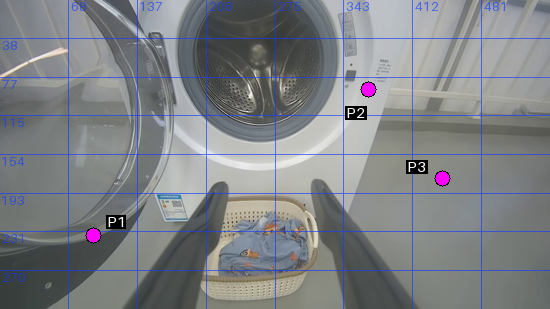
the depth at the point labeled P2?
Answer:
18.0in
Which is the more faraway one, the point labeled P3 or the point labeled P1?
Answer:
the point labeled P3
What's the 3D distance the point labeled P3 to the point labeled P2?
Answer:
28.6in
